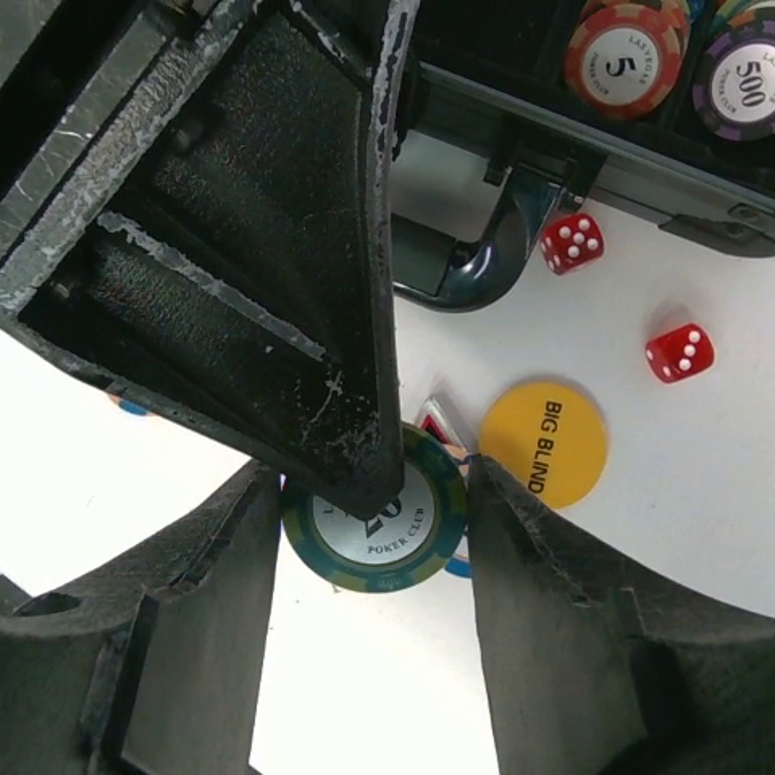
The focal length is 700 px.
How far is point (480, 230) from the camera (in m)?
0.27
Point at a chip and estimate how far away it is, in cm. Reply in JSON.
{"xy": [378, 552], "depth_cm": 14.7}
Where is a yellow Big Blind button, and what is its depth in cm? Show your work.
Position in the image: (544, 436)
Opposite edges: (501, 398), (599, 477)
Span in pixels = sqrt((599 - 501)^2 + (477 - 398)^2) = 126 px
True span ≈ 4.7 cm
Distance from the camera = focal length * true span / span in pixels = 700 * 4.7 / 126 = 26.1 cm
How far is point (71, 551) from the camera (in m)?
0.26
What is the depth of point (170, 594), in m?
0.07
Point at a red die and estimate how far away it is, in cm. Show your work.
Position in the image: (682, 347)
Opposite edges: (653, 367), (709, 339)
Span in pixels = sqrt((709 - 653)^2 + (367 - 339)^2) = 63 px
True span ≈ 2.2 cm
Distance from the camera = focal length * true span / span in pixels = 700 * 2.2 / 63 = 24.4 cm
